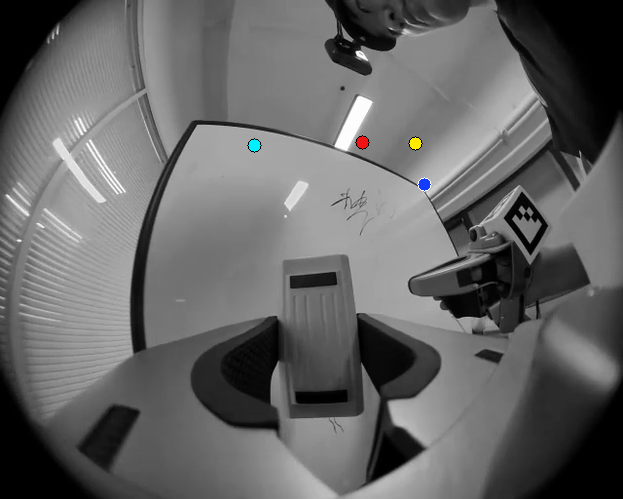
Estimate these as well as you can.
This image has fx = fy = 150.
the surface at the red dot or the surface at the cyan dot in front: The surface at the cyan dot
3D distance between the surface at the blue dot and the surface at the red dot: 119.7 centimetres
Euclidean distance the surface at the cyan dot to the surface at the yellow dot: 282.3 centimetres
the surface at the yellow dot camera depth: 183.4 centimetres
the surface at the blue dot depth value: 192.7 centimetres
